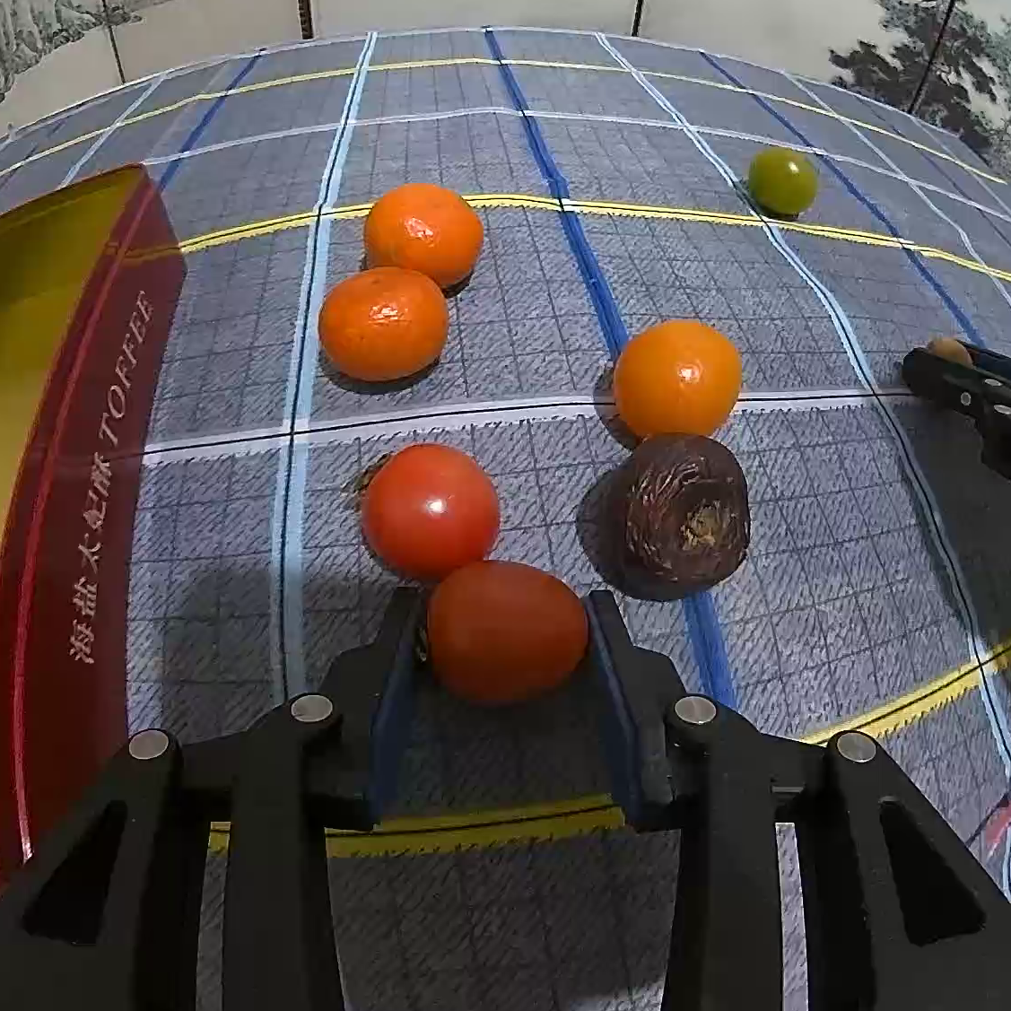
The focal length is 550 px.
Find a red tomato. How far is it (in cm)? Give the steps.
Position in the image: (431, 506)
Opposite edges: (365, 539), (489, 481)
Apparent size = √((489 − 365)² + (539 − 481)²) = 137 px
Actual size ≈ 3.1 cm
Depth = focal length × actual size / apparent size = 550 × 3.1 / 137 = 12.4 cm
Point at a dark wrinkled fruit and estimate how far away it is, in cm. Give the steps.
Position in the image: (679, 494)
Opposite edges: (671, 434), (691, 593)
Apparent size = √((691 − 671)² + (593 − 434)²) = 160 px
Actual size ≈ 3.8 cm
Depth = focal length × actual size / apparent size = 550 × 3.8 / 160 = 13.1 cm
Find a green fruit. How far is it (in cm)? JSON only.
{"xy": [779, 174], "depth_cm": 21.6}
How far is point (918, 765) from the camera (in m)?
0.106
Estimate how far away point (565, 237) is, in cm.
20.9
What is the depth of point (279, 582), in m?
0.131
